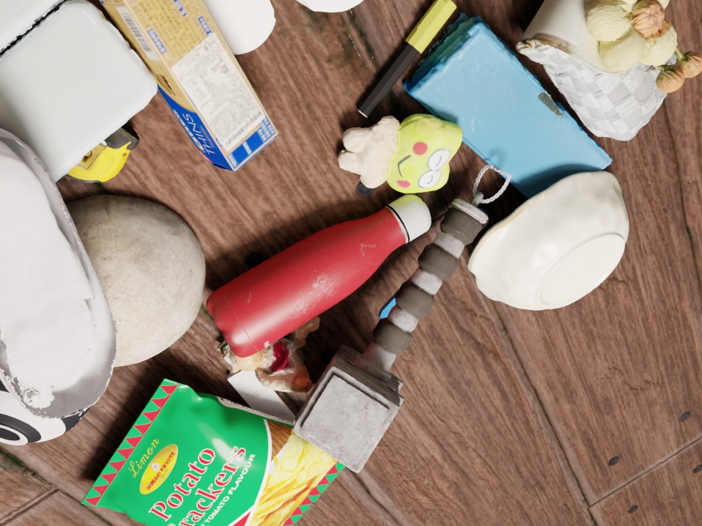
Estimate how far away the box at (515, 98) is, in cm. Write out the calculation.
Endpoints: (459, 17), (603, 170)
Actual size ≈ 20.9 cm
Size in the image = √((603 - 459)² + (170 - 17)²) = 210 px
Focal length ≈ 670 px
Depth = focal length × actual size / size in the image = 670 × 20.9 / 210 = 66.7 cm
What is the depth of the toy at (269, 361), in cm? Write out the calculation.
Endpoints: (216, 349), (320, 322)
Actual size ≈ 11.3 cm
Size in the image = √((320 - 216)² + (349 - 322)²) = 107 px
Depth = focal length × actual size / size in the image = 670 × 11.3 / 107 = 70.8 cm
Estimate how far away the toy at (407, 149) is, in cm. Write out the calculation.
Endpoints: (339, 154), (455, 153)
Actual size ≈ 11.1 cm
Size in the image = √((455 - 339)² + (154 - 153)²) = 116 px
Depth = focal length × actual size / size in the image = 670 × 11.1 / 116 = 64.1 cm
